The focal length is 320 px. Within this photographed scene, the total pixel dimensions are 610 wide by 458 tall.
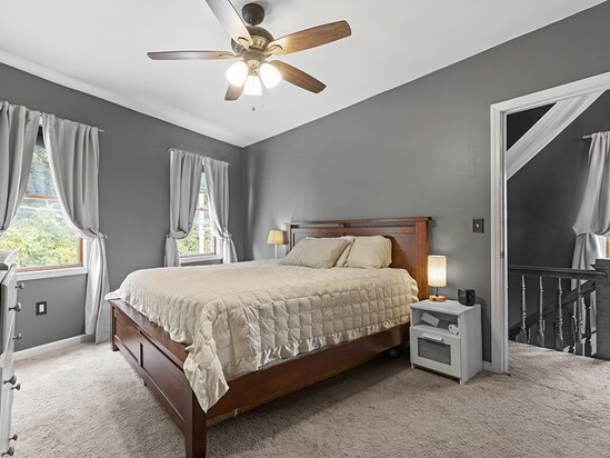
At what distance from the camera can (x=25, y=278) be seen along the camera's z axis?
3047 mm

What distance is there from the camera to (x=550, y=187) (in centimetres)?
467

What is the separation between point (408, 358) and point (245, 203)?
365cm

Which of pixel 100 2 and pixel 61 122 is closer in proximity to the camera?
pixel 100 2

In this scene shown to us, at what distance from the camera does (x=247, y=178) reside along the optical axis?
18.4ft

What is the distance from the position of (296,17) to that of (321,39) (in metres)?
0.57

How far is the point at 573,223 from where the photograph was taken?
15.1 feet

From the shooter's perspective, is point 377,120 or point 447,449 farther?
point 377,120

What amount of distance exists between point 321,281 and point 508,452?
1430 mm

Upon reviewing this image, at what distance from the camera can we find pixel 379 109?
375cm

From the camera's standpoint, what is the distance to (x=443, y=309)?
2.76 m

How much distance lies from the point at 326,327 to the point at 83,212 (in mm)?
2977

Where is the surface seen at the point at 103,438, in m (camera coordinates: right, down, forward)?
(-1.20, 1.24, 1.84)

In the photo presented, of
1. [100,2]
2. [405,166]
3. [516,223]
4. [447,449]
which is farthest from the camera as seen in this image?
[516,223]

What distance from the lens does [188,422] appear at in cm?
166

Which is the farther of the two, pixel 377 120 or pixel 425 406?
pixel 377 120

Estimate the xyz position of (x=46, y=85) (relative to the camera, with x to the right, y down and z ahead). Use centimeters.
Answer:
(-276, -153, 324)

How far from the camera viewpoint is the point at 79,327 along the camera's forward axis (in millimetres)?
3475

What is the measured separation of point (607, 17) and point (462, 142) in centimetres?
118

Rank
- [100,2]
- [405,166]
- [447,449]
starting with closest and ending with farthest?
[447,449] → [100,2] → [405,166]

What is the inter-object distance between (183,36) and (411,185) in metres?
2.58

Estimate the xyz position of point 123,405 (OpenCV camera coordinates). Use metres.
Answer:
(-1.29, 1.25, 2.20)

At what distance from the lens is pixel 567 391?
250 cm
